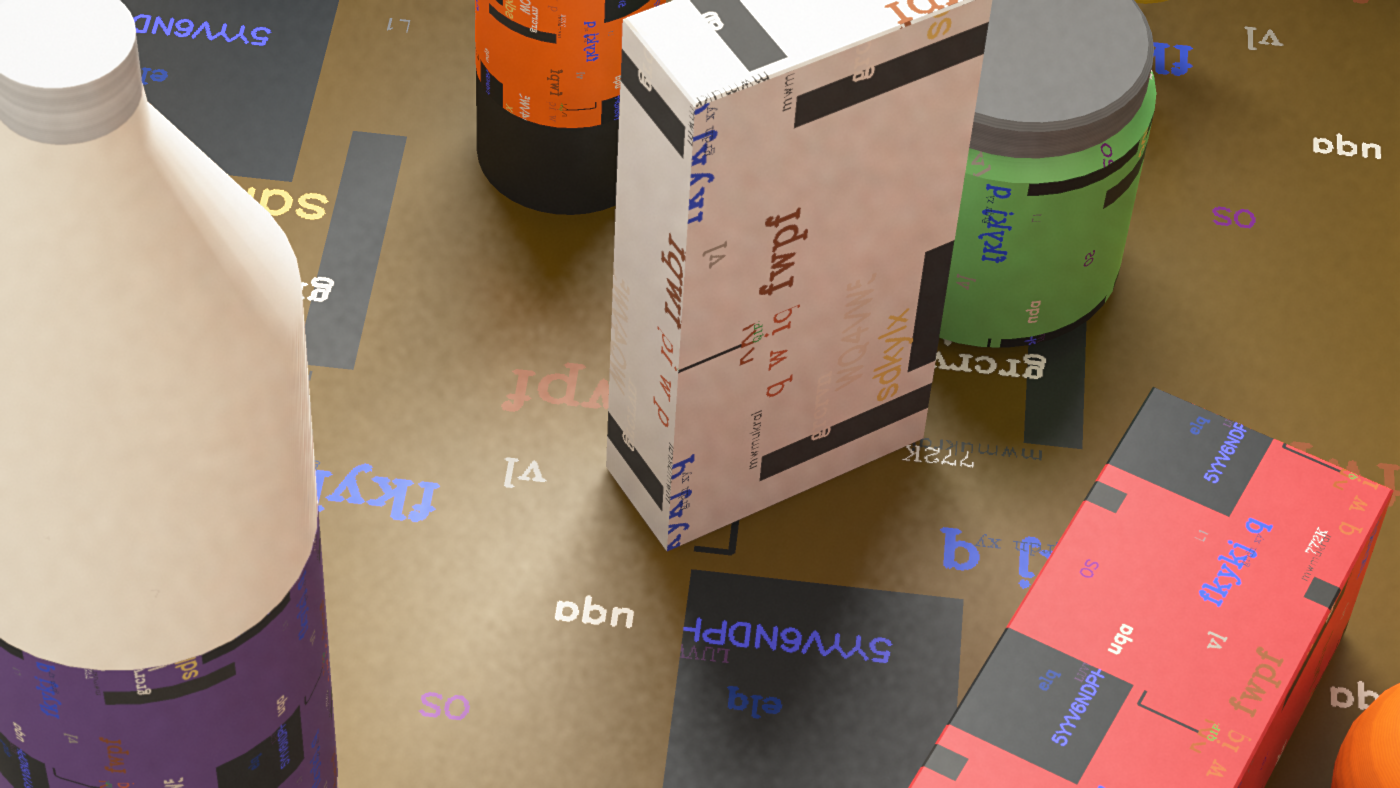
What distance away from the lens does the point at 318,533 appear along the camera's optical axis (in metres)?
0.754

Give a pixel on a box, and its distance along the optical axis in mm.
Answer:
(780, 243), 863 mm

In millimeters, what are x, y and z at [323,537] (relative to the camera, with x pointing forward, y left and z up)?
(941, 112, -43)

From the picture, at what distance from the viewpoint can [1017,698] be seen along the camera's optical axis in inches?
32.75

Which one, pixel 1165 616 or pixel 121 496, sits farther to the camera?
pixel 1165 616

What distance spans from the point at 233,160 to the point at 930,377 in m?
0.249

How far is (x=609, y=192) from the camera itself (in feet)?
3.372

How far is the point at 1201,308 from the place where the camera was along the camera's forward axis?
101.7cm

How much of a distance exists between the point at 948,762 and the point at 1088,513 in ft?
0.307

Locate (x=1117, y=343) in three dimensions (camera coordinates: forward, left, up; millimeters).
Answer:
(1006, -132, 16)

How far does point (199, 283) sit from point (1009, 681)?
274 mm

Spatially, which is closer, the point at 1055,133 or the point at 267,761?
the point at 267,761

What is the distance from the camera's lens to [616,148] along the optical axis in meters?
1.014

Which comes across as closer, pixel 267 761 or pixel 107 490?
pixel 107 490

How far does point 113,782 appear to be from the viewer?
0.755m

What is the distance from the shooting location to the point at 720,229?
0.844m

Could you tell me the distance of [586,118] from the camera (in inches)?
39.28

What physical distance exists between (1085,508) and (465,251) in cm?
24.4
